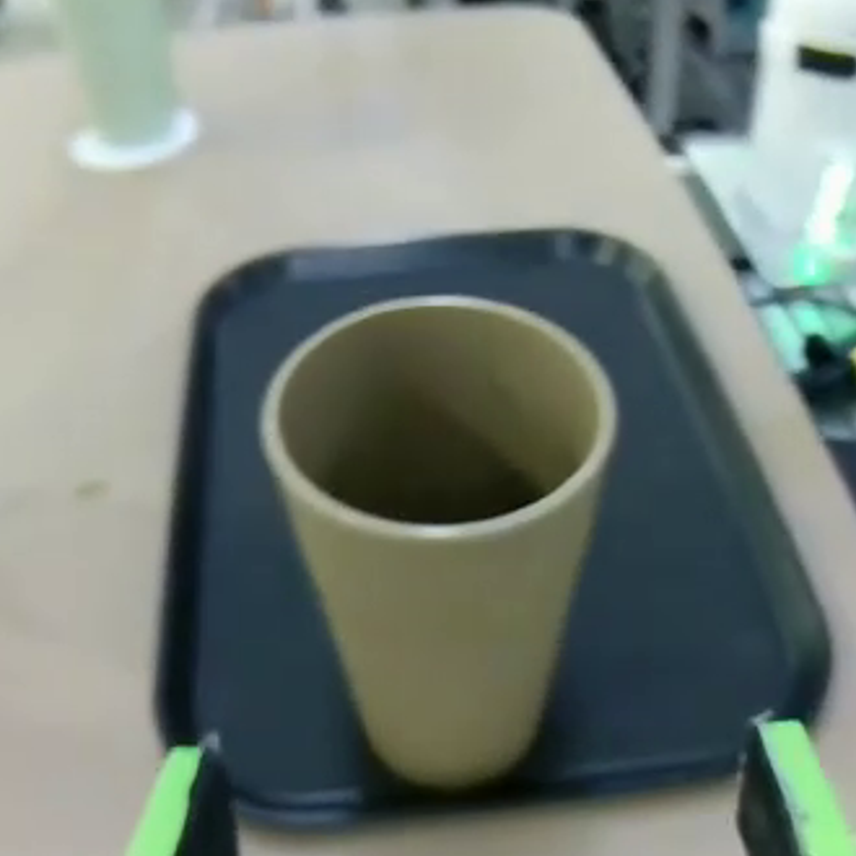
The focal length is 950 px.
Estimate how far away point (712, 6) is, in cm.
259.1
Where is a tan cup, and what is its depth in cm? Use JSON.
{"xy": [437, 429], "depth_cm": 28.4}
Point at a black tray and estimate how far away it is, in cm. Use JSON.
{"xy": [696, 636], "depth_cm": 36.2}
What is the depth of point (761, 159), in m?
0.78
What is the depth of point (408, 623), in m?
0.23
